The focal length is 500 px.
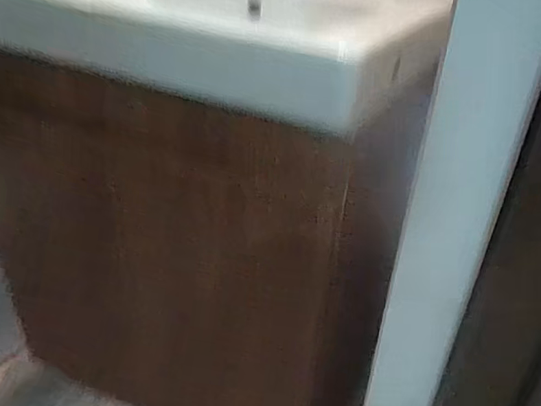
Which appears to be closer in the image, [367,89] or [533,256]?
[533,256]

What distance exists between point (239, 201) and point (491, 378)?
320 millimetres

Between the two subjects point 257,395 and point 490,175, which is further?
point 257,395

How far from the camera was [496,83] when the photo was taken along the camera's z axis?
0.26 meters

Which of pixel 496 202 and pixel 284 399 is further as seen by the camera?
pixel 284 399

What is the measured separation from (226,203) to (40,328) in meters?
0.54

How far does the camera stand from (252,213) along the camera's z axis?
0.55 metres

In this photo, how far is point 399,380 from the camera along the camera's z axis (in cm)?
37.3

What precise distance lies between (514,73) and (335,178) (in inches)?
9.61

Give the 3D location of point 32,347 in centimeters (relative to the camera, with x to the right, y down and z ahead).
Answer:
(-42.3, 26.5, 93.3)

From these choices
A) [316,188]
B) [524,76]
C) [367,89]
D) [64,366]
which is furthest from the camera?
[64,366]

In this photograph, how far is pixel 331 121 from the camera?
46.2 centimetres

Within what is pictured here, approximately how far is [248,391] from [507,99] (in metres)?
0.69

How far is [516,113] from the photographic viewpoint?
0.836 feet

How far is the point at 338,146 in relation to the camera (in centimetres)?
47.2

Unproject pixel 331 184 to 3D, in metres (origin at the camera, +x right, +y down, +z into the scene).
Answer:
(0.061, -0.016, 0.485)

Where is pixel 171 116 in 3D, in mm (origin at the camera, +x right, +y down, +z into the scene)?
(-98, -87, 544)

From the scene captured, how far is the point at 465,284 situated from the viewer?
307mm

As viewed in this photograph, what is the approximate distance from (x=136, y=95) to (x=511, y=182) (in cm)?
39.5

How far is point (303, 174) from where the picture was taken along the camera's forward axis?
0.50 meters

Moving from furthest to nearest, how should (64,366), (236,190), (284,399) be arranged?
1. (64,366)
2. (284,399)
3. (236,190)

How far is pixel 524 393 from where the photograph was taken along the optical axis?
0.29 meters
